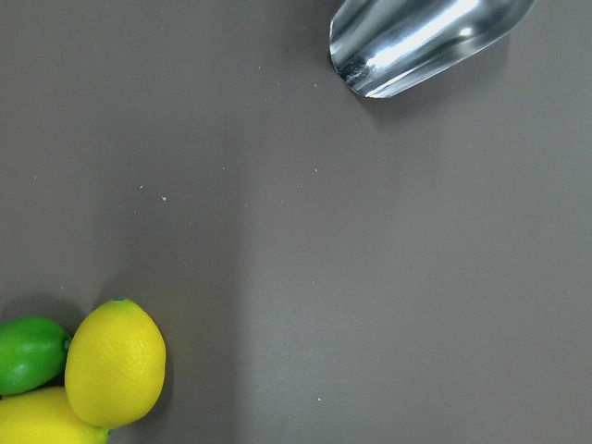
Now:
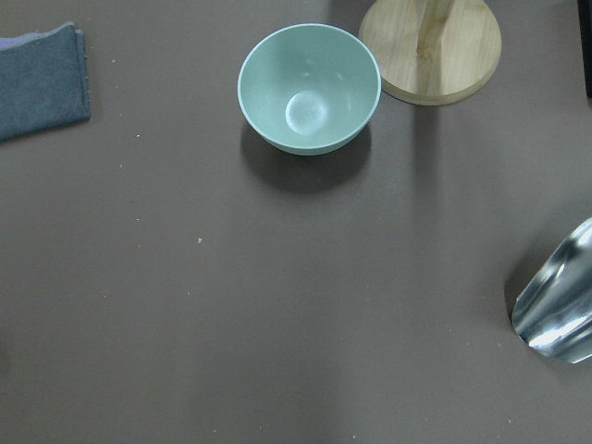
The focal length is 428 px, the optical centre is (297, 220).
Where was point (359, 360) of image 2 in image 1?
[150, 104]
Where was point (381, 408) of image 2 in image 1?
[175, 157]
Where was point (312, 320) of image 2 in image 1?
[94, 58]
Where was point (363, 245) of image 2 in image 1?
out of view
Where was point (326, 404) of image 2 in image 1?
[112, 155]
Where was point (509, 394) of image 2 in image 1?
[319, 141]
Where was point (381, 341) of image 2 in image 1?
[177, 82]
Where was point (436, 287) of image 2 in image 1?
[246, 15]
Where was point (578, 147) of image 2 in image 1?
out of view
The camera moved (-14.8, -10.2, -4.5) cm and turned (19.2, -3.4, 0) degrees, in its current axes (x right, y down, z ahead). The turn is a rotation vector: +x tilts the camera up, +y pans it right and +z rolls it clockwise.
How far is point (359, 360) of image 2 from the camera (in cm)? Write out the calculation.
In image 1: (150, 104)
Lens distortion: small
Corrected for the turn = (150, 104) rotated by (-19.2, 3.4, 0) degrees = (182, 251)
Shift in x = 182 - 359 = -177 px
Pixels from centre = 182 - 297 = -115 px
Depth = (focal length * move right - pixels from centre * move ahead) / shift = (428 * (-14.8) - (-115) * (-4.5)) / (-177) = (-6334.4 - 517.5) / (-177) = -6851.9 / (-177) = 38.7 cm
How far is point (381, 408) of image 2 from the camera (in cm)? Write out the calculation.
In image 1: (175, 157)
Lens distortion: small
Corrected for the turn = (175, 157) rotated by (-19.2, 3.4, 0) degrees = (201, 302)
Shift in x = 201 - 381 = -180 px
Pixels from centre = 201 - 297 = -96 px
Depth = (focal length * move right - pixels from centre * move ahead) / shift = (428 * (-14.8) - (-96) * (-4.5)) / (-180) = (-6334.4 - 432) / (-180) = -6766.4 / (-180) = 37.6 cm
